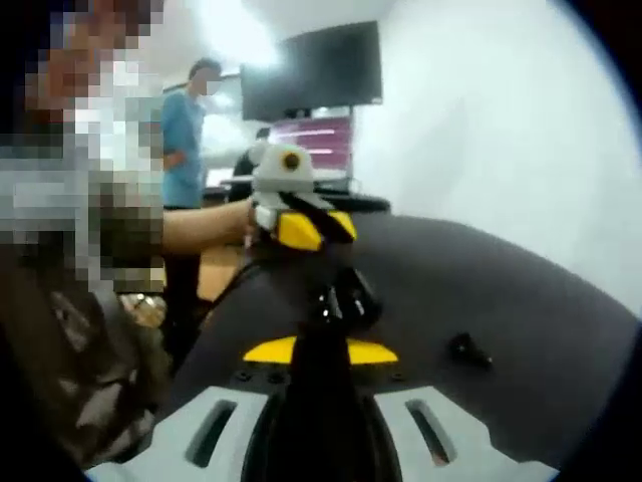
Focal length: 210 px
Between the wall screen located at 313,69 and the spot at 363,184, which is at greater depth? Use a full sentence. Between the wall screen located at 313,69 and the spot at 363,184, the object deeper in the scene is the spot at 363,184.
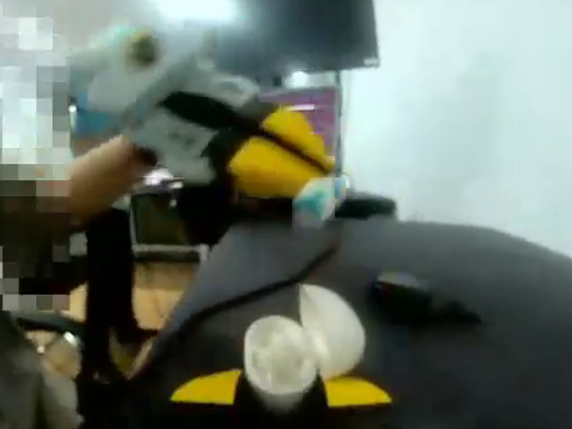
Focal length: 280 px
Between the spot at 420,179 and the dark screen located at 302,16, which is at greater depth? Use a full sentence. Between the spot at 420,179 and the dark screen located at 302,16, the object deeper in the scene is the spot at 420,179.
